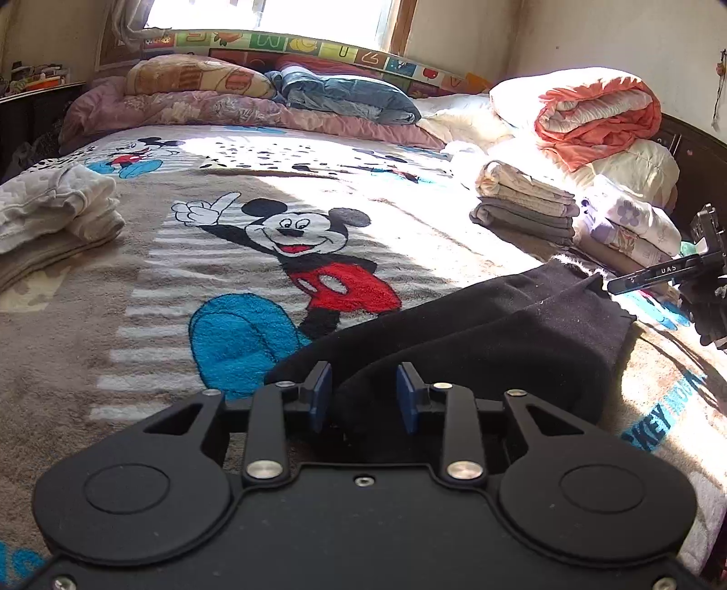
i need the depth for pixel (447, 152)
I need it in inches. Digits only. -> 44.2
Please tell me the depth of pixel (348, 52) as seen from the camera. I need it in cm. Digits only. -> 137.0
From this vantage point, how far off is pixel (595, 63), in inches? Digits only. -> 44.0
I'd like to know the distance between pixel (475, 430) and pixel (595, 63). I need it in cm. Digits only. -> 196.3
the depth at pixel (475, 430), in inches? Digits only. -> 2.9
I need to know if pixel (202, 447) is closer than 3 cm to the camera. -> No.
